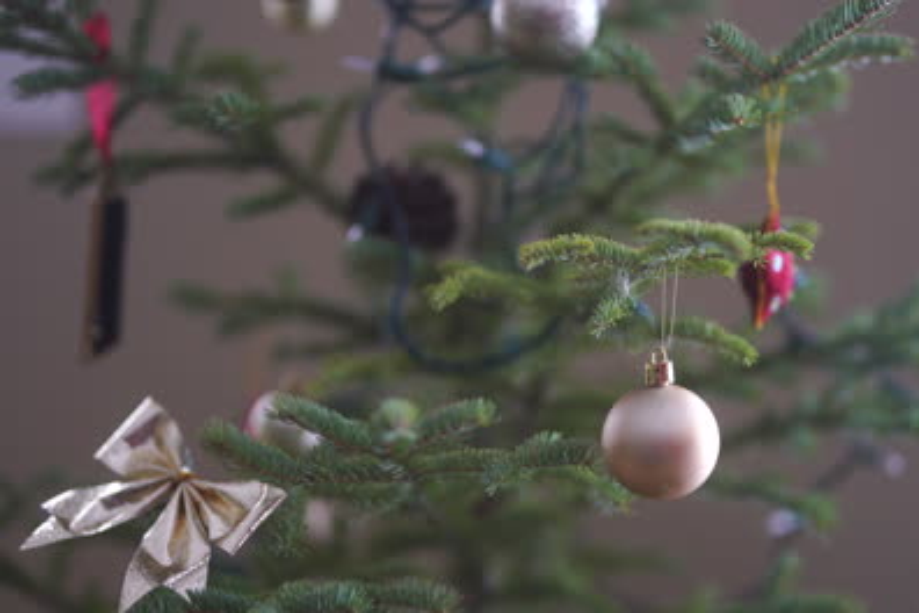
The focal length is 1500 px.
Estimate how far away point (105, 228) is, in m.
0.71
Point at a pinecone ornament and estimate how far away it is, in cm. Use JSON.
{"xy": [411, 205], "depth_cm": 76.0}
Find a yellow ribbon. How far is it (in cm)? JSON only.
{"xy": [773, 147], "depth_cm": 62.2}
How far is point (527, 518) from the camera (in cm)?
84.3
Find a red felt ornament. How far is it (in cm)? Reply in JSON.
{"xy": [776, 261], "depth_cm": 60.9}
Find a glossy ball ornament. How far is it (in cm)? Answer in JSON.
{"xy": [660, 437], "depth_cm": 52.9}
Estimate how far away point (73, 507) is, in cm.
55.9
